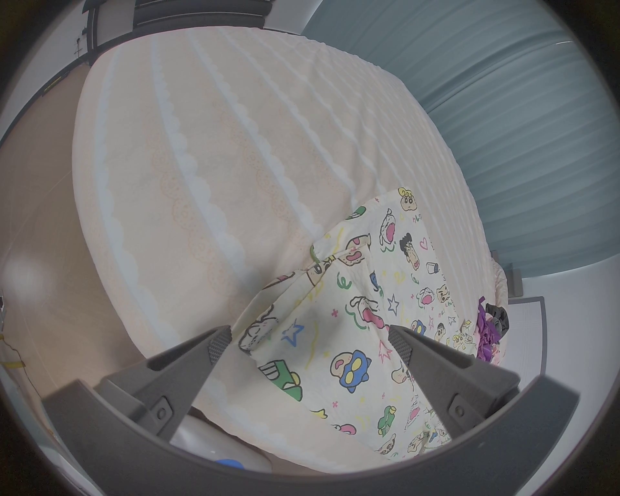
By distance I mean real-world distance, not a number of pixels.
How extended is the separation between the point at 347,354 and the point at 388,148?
14.16 inches

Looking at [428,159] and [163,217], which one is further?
[428,159]

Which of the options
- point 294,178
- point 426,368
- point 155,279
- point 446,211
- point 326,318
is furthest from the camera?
point 446,211

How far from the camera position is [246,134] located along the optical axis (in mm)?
149

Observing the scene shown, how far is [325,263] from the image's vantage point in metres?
0.155

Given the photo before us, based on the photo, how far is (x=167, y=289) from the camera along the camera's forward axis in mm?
97

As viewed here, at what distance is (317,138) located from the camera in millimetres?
197

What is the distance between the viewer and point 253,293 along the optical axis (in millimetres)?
125

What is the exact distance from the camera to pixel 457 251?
384mm

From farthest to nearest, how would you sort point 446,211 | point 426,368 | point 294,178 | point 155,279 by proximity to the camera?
1. point 446,211
2. point 294,178
3. point 155,279
4. point 426,368

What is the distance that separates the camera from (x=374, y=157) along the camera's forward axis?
0.251 m

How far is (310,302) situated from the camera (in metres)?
0.140

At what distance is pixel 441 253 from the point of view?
0.313 m

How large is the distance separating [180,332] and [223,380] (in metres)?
0.049

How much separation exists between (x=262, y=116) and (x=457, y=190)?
80.2cm

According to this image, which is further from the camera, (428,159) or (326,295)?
(428,159)

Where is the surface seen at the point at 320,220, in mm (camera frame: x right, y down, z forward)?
(11, -28, 171)

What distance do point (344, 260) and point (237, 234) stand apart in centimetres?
10.2

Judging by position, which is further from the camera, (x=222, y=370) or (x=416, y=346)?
(x=222, y=370)

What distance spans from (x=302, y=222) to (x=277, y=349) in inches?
4.51

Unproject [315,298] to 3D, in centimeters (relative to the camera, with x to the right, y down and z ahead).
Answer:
(0.6, 4.4, 14.3)

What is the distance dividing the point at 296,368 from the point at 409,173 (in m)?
0.394

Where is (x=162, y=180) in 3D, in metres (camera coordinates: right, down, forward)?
(-0.121, -0.056, 0.104)
